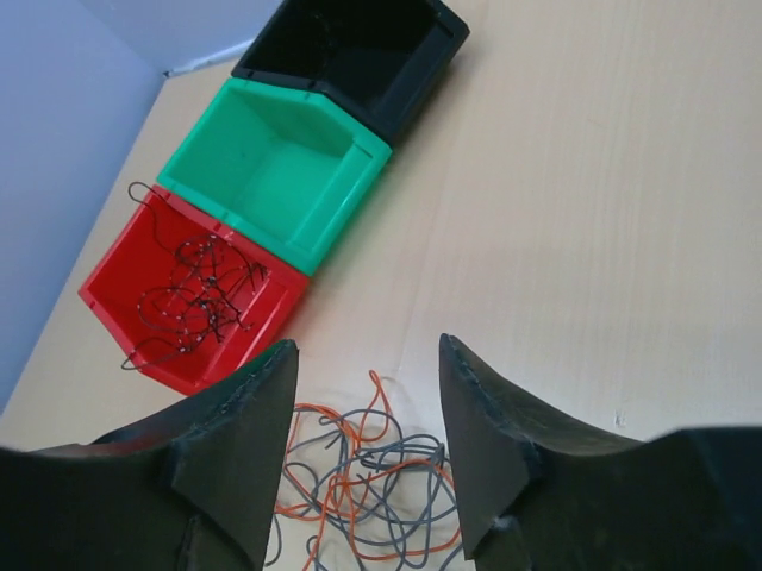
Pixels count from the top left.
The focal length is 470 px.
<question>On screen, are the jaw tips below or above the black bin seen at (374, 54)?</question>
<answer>The jaw tips appear below the black bin seen at (374, 54) in the picture.</answer>
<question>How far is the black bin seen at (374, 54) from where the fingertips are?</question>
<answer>Distance from the claw tips to the black bin seen at (374, 54) is estimated at 404 mm.</answer>
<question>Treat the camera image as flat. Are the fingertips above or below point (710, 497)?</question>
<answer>In the camera image, the fingertips are above point (710, 497).</answer>
